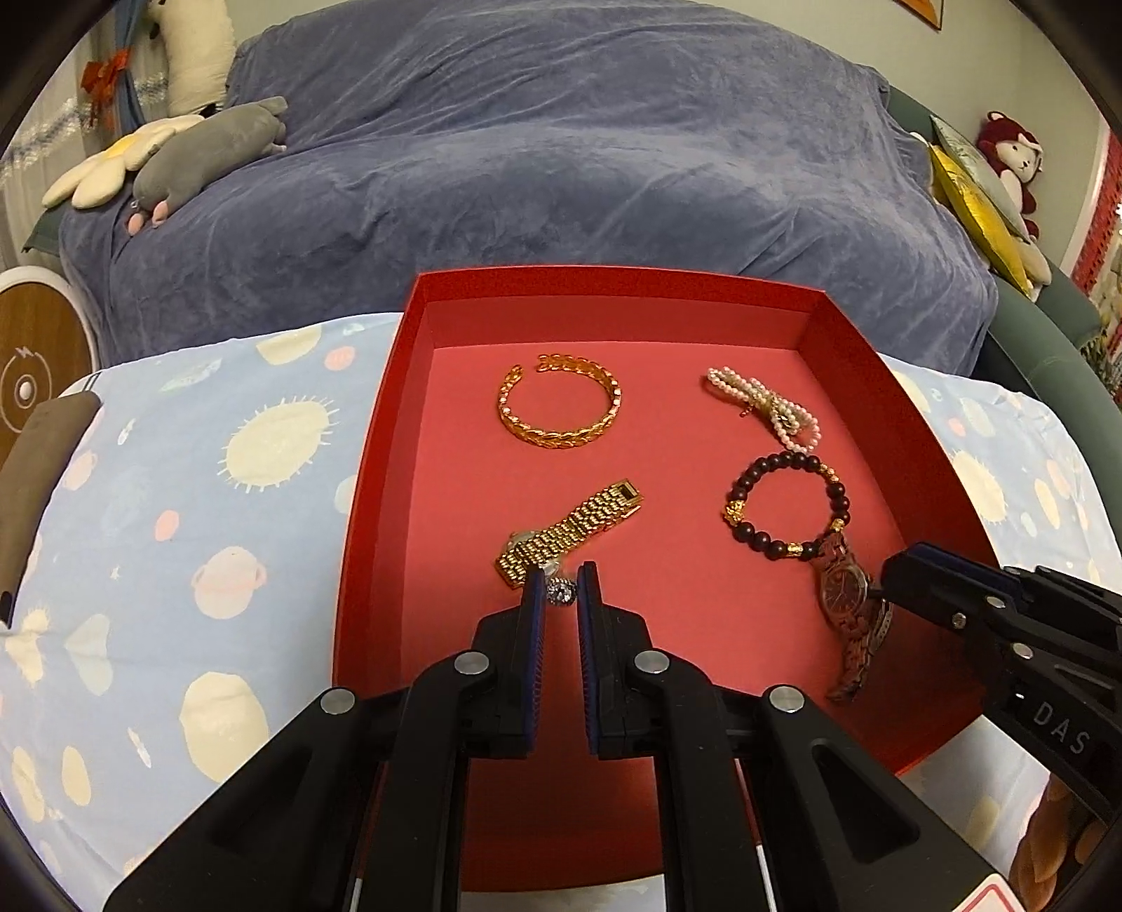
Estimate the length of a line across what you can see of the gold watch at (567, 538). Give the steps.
Actual size: about 6.2 cm
Edge pixels: (499, 574), (642, 501)
Size in pixels = sqrt((642 - 499)^2 + (574 - 501)^2) = 161 px
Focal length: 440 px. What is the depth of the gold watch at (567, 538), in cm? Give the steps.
Depth = focal length * actual size / size in pixels = 440 * 6.2 / 161 = 16.9 cm
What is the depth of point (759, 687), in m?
0.133
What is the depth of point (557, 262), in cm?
60.1
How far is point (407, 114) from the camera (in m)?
0.687
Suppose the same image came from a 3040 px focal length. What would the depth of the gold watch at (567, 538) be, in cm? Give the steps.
Depth = focal length * actual size / size in pixels = 3040 * 6.2 / 161 = 117.1 cm
